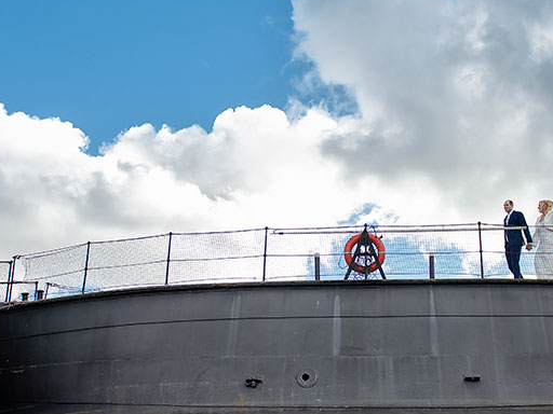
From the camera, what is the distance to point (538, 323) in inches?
455

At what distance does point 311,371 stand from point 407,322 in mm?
1516

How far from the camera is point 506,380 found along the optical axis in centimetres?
1123

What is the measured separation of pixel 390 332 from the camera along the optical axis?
11.7 meters

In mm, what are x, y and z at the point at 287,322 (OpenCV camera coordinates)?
(166, 1664, 12037)

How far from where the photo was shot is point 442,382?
11288 millimetres

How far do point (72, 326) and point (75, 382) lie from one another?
87 cm

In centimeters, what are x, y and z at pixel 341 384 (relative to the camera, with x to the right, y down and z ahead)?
(90, 246, 1152)

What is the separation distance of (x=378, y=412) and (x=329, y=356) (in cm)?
106

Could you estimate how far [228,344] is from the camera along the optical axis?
39.9 feet

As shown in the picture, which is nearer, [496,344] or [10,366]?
[496,344]

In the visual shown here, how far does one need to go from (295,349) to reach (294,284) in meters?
0.98

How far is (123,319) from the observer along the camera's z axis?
1290cm

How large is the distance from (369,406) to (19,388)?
574cm

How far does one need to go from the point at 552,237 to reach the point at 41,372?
809cm

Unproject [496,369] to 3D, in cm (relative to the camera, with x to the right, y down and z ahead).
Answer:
(304, 225, 1130)

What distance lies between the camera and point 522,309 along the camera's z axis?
11641 millimetres

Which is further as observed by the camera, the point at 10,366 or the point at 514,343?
the point at 10,366

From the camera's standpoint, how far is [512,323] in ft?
38.0

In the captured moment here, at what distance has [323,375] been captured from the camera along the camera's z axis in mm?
11623
